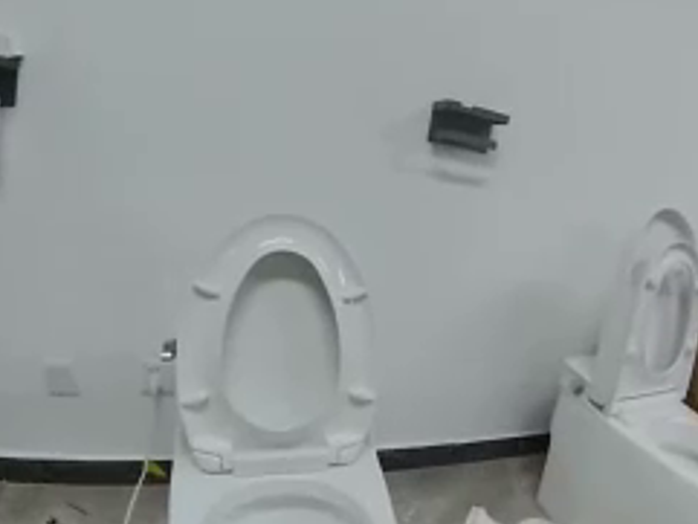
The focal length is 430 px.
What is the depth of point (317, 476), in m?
0.75
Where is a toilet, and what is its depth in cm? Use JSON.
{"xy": [276, 502], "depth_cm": 75.3}
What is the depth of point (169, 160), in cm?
82.7
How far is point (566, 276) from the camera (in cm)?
129.2
